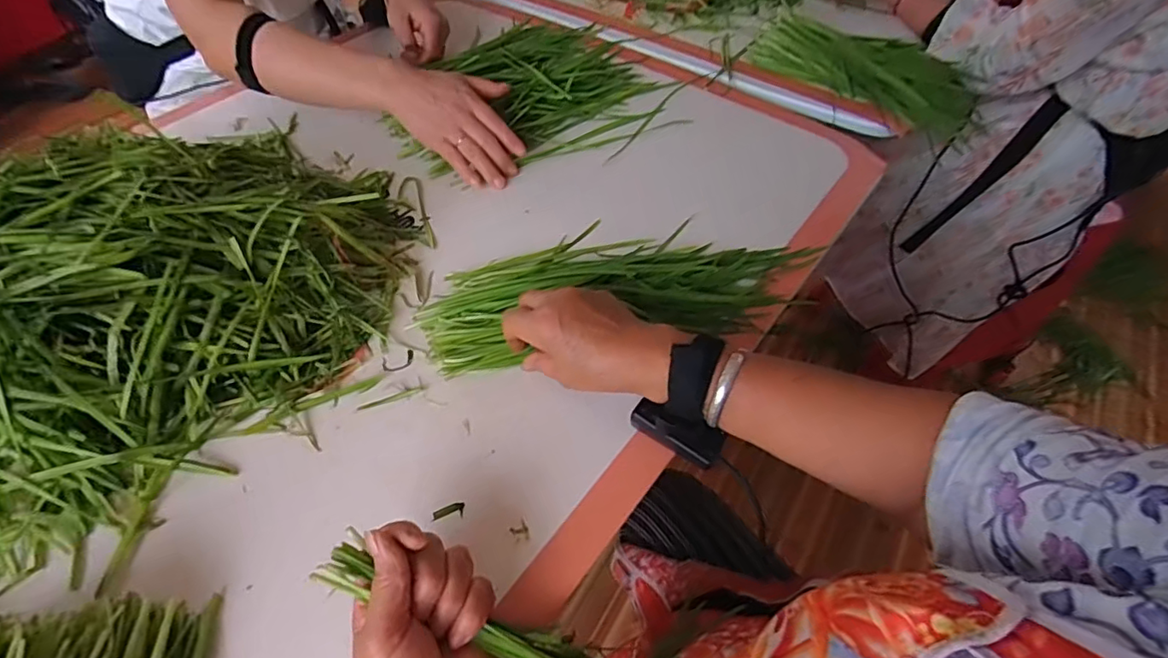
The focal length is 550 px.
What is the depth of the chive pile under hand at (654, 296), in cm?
52.3
